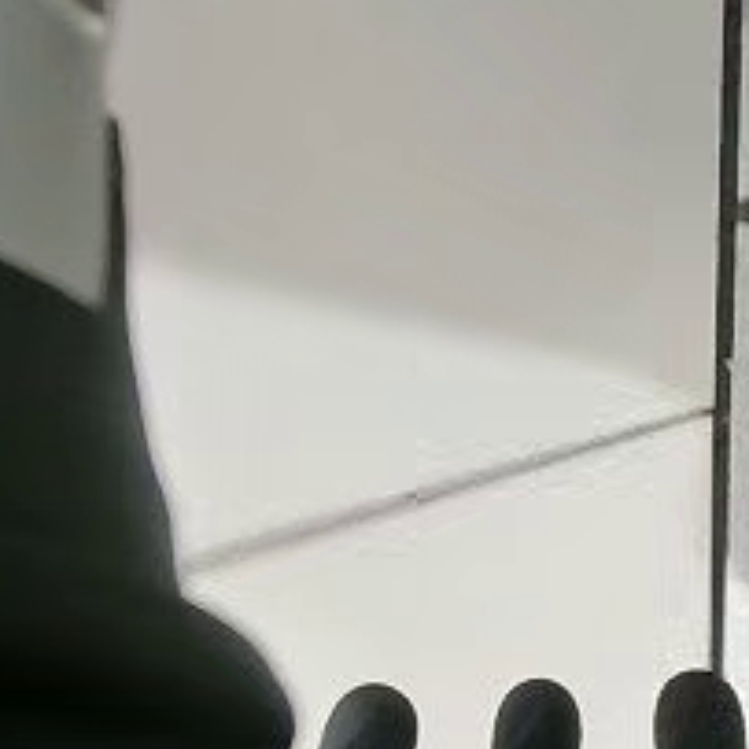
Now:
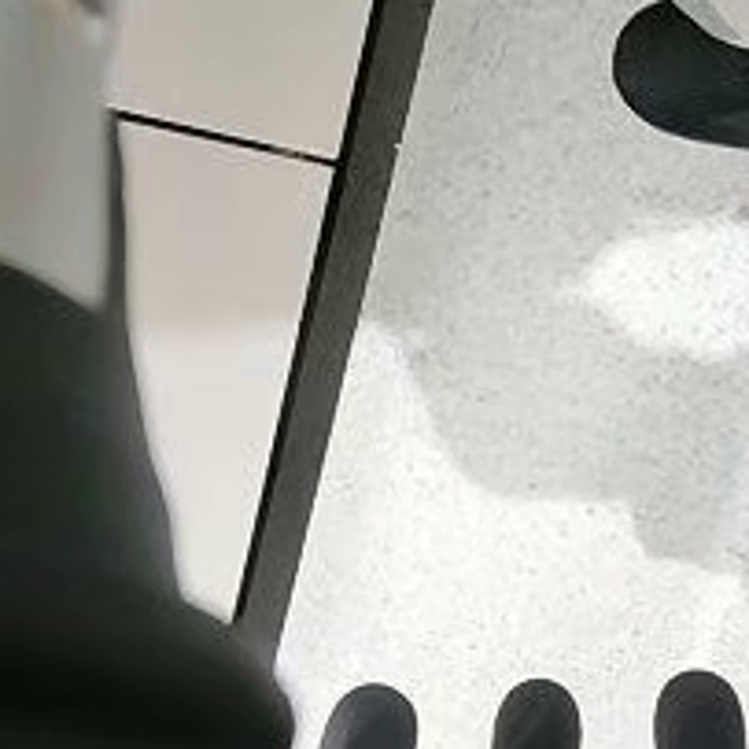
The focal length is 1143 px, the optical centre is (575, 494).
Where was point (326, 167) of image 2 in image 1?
[708, 417]
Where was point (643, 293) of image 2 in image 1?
out of view
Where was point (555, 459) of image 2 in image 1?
out of view
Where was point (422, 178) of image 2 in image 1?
out of view
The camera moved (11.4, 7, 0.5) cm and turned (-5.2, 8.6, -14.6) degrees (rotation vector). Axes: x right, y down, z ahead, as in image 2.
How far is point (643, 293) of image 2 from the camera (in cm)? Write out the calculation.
Same point in image 1: out of view, so can't triangulate
Depth by eye ≈ 61.5 cm
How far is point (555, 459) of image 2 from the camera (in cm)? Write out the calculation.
Same point in image 1: out of view, so can't triangulate
Depth by eye ≈ 64.5 cm
